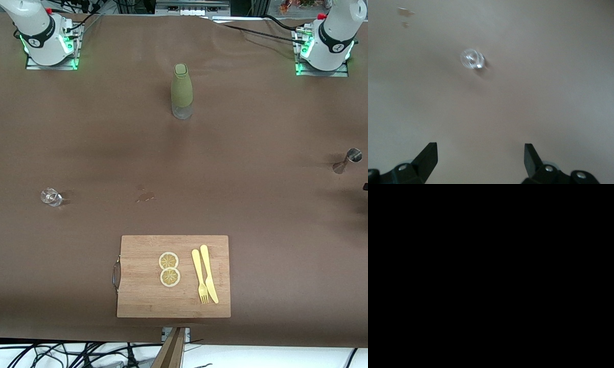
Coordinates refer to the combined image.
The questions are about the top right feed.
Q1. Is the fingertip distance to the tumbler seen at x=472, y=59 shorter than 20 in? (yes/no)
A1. Yes.

